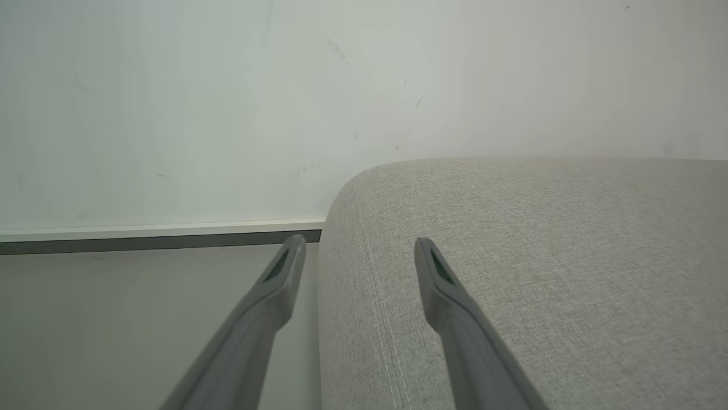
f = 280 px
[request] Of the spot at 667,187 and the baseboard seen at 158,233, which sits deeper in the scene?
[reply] The baseboard seen at 158,233
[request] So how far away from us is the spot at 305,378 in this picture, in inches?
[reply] Roughly 17.9 in
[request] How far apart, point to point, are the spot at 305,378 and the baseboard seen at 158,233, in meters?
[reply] Roughly 0.458 m
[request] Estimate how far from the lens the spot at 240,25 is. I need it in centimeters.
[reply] Roughly 41.3 cm
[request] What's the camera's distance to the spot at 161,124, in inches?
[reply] Roughly 18.9 in
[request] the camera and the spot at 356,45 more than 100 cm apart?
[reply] No
